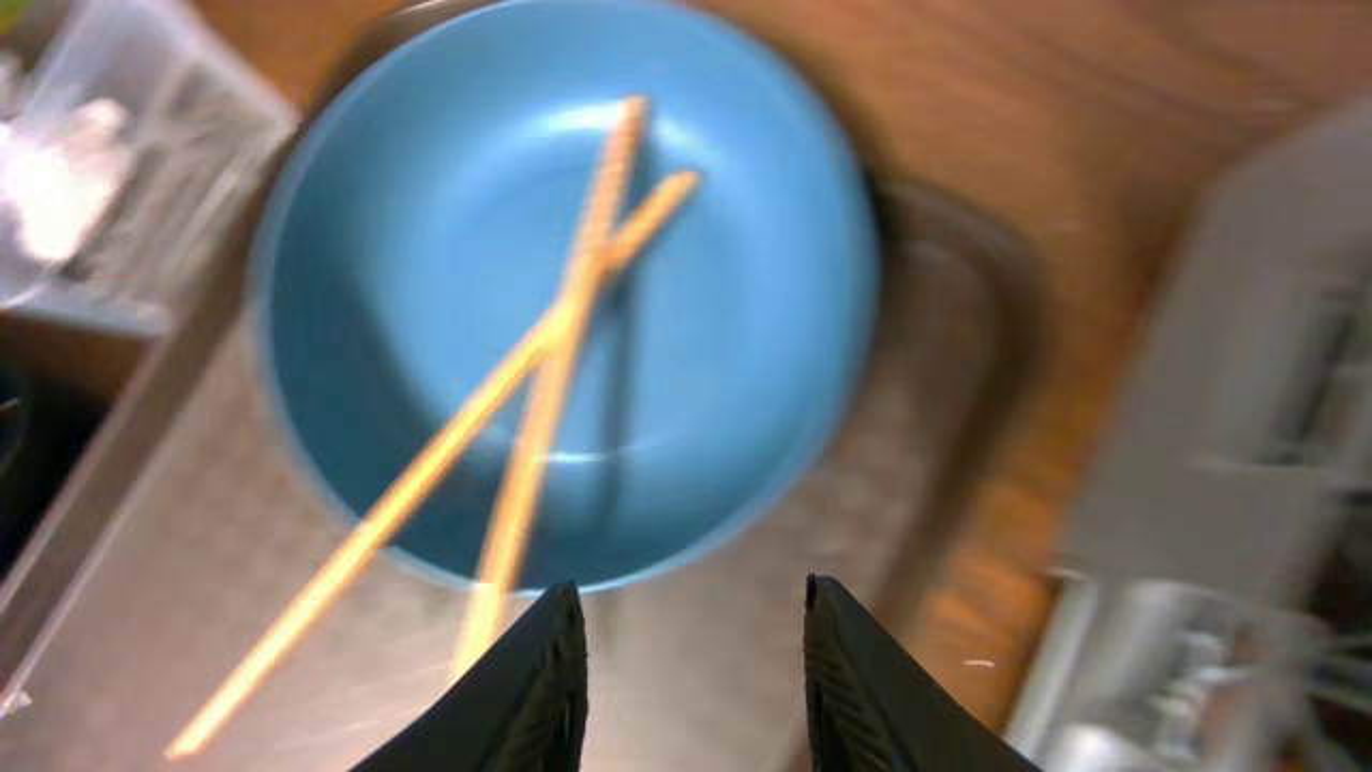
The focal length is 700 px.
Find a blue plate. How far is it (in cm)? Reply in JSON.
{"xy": [431, 183], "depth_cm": 27.0}
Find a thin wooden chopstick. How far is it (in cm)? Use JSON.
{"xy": [588, 254], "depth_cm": 24.1}
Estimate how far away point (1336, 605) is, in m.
0.215
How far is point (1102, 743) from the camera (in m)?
0.171
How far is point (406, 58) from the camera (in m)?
0.240
